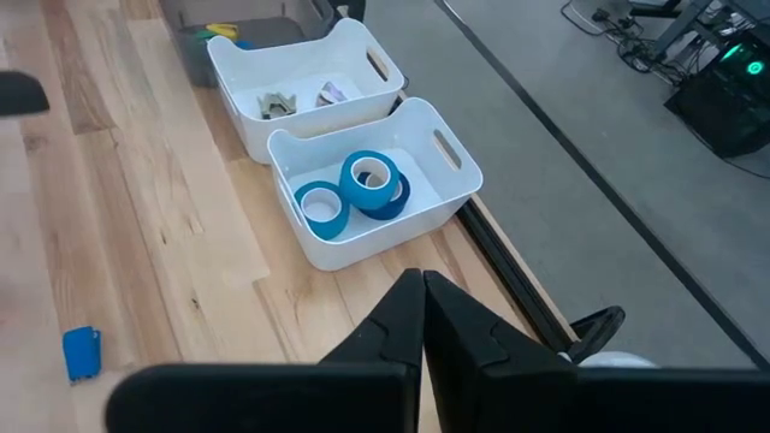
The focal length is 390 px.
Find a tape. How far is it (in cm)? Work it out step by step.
Location: (325, 208)
Endpoints: (312, 182), (338, 234)
Span in pixels = √((338 − 312)² + (234 − 182)²) = 58 px
Real span ≈ 6.3 cm
Depth = focal length × real span ÷ span in pixels = 390 × 6.3 ÷ 58 = 42.4 cm
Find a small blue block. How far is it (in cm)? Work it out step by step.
Location: (81, 340)
Endpoints: (79, 328), (88, 377)
Span in pixels = √((88 − 79)² + (377 − 328)²) = 50 px
Real span ≈ 3.8 cm
Depth = focal length × real span ÷ span in pixels = 390 × 3.8 ÷ 50 = 29.6 cm
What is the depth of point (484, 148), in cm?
176.4
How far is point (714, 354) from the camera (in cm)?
145.5
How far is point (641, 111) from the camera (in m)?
2.213
